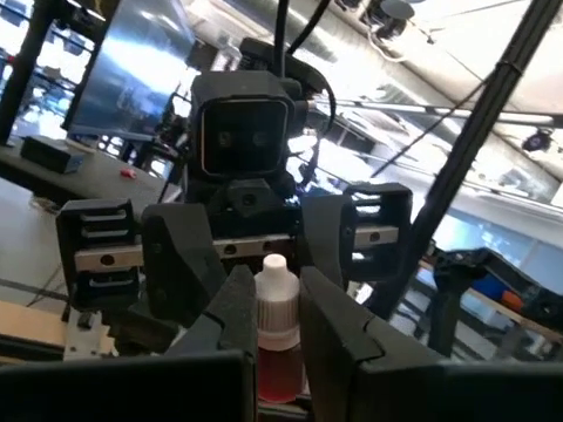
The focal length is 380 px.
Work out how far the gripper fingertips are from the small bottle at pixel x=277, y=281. 1.2 centimetres
